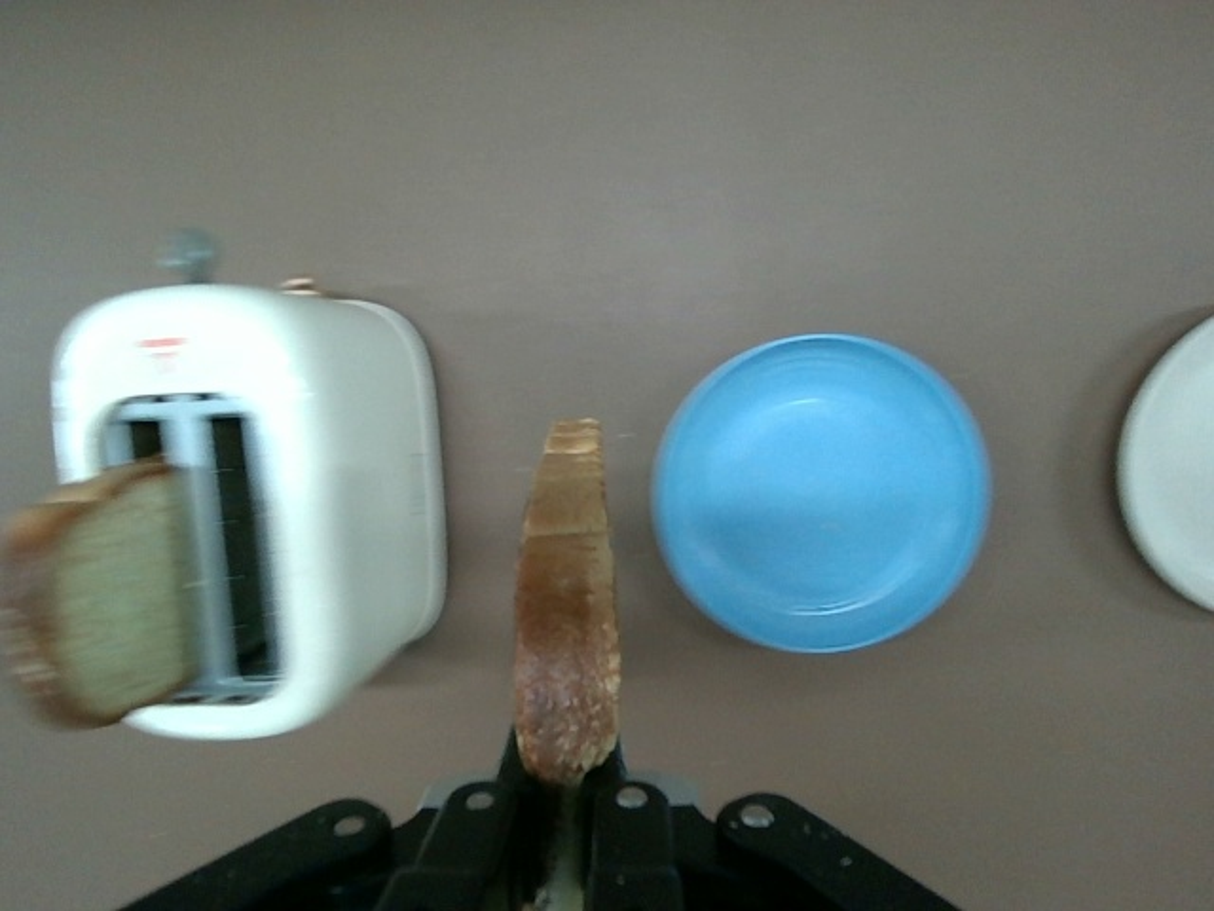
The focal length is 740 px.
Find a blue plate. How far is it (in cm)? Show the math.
Location: (822, 490)
Edges: (653, 494), (991, 494)
Span in pixels = 991 − 653 = 338 px
Real span ≈ 20.2 cm
Distance from the camera = focal length × real span ÷ span in pixels = 740 × 20.2 ÷ 338 = 44.2 cm
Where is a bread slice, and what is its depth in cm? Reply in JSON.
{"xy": [568, 608], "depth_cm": 13.4}
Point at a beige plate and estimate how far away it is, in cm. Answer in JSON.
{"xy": [1175, 465], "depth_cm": 44.1}
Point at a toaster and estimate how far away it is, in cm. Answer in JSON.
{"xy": [323, 513], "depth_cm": 34.4}
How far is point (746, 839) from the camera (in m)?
0.105
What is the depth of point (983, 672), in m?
0.477
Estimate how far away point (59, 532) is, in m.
0.282
